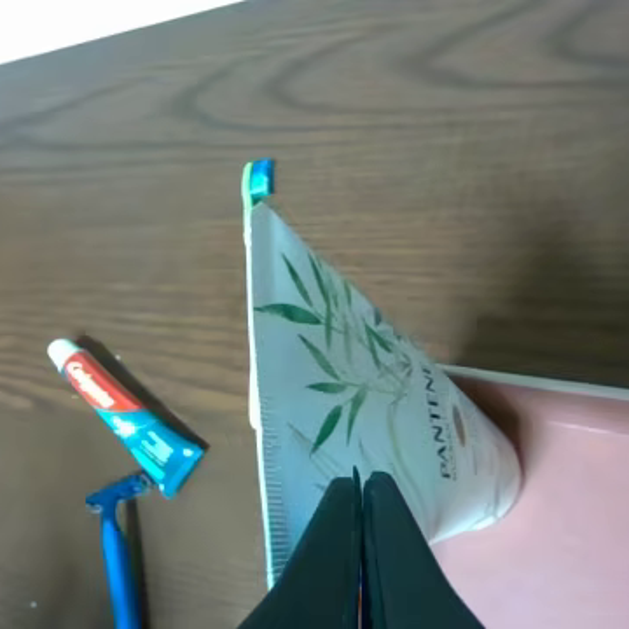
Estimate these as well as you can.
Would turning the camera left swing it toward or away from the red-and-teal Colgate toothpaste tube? toward
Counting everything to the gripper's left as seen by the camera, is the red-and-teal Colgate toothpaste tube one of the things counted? yes
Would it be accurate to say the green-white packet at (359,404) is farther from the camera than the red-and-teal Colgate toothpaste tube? no
